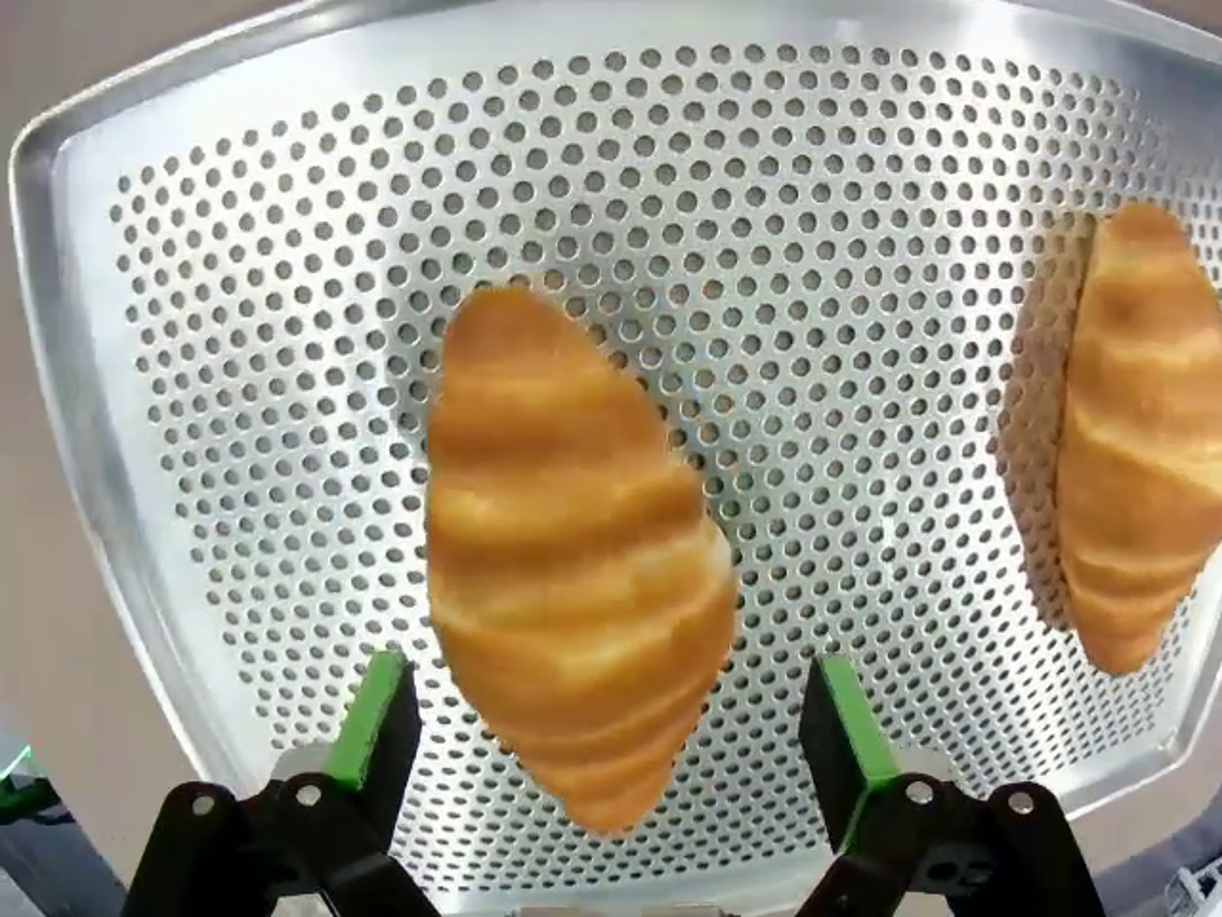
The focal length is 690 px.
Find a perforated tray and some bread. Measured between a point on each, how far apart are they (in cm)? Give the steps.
Perforated tray: pixel (812, 214), depth ≈ 15.3 cm
Bread: pixel (583, 593), depth ≈ 13.2 cm
Offset in the image plane ≈ 10.0 cm
Depth offset = 15.3 - 13.2 = 2.1 cm
Distance = √(offset in the image plane² + depth offset²) = √(10.0² + 2.1²) = 10.2 cm
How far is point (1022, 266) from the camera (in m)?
0.159
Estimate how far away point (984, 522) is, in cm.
18.3
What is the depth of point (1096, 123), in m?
0.144
